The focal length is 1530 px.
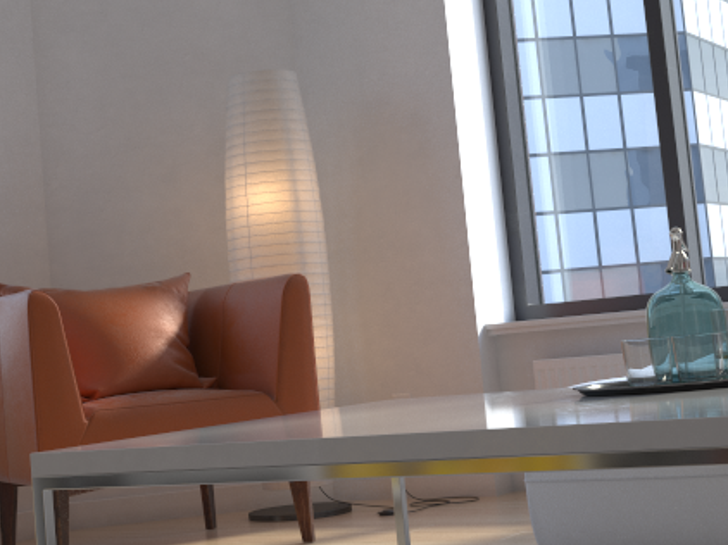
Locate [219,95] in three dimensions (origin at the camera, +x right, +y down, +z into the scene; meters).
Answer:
(-0.55, -0.67, 5.75)

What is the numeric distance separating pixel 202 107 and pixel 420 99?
2.71ft

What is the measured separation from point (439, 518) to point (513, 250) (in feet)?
4.15

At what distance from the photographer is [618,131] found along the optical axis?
5.71m

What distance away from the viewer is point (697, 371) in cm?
241

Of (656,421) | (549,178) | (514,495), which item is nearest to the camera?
(656,421)

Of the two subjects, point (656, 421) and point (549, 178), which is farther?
point (549, 178)

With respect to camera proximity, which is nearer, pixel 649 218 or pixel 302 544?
pixel 302 544

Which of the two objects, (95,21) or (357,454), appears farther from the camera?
(95,21)

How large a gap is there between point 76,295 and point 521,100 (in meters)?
2.05

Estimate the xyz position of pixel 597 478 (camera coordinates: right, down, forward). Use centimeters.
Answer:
(49, 44, 331)

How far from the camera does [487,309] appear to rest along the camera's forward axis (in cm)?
557

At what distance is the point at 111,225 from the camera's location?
560cm

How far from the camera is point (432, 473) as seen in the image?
1.88 m

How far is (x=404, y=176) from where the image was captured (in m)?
5.61

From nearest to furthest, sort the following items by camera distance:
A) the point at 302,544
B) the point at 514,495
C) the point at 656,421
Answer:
the point at 656,421
the point at 302,544
the point at 514,495

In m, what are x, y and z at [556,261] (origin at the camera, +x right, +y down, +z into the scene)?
(0.72, -0.04, 5.83)

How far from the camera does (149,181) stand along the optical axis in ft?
18.5

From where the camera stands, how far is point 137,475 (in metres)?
2.09

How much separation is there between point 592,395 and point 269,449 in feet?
2.33

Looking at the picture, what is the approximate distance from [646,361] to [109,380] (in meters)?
2.43

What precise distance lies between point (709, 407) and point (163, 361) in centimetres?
291

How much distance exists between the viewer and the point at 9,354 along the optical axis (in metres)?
4.29
